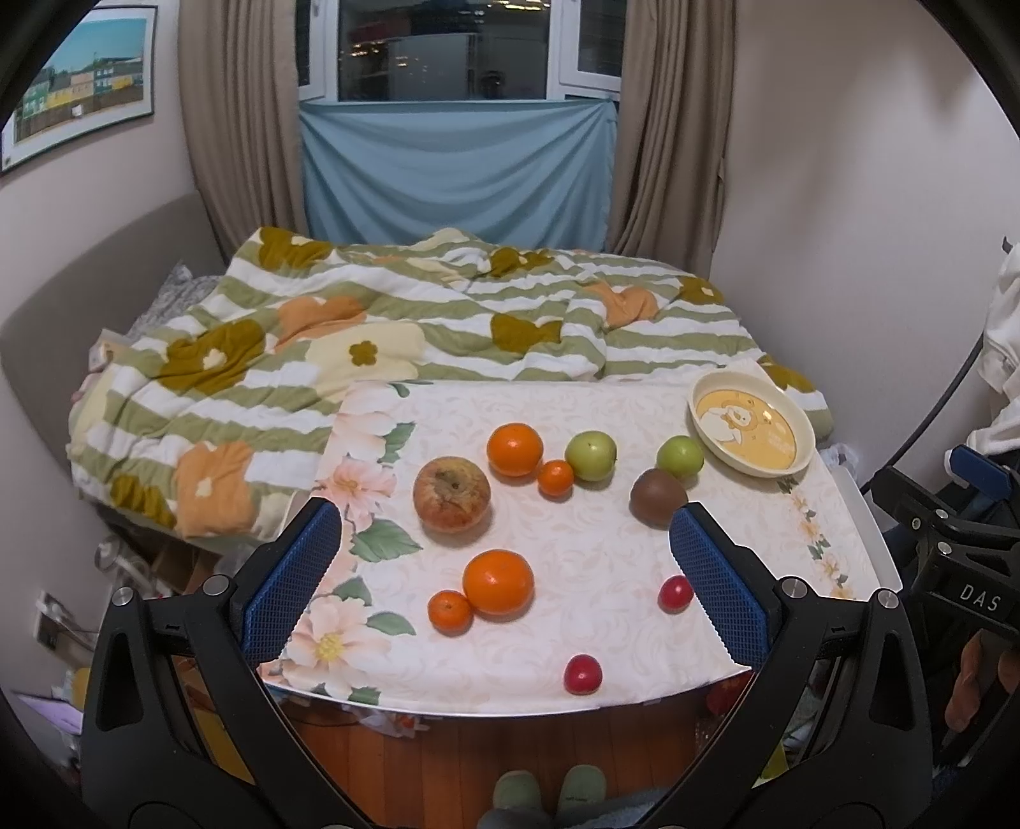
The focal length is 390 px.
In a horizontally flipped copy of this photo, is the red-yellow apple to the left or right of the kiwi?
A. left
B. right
B

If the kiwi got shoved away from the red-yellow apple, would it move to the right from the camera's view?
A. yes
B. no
A

